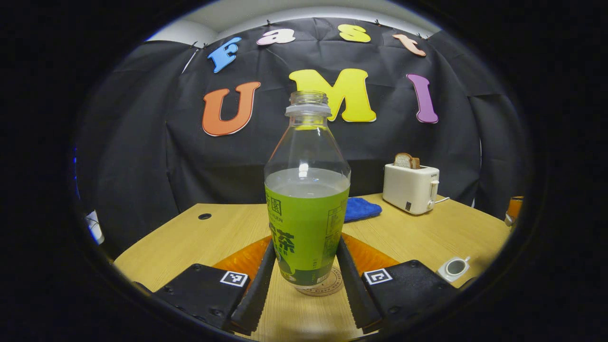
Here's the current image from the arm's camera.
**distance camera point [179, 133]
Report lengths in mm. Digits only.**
503

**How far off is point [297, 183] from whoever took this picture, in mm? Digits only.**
84

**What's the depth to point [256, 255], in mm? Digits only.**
98

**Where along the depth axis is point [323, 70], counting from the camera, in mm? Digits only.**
466

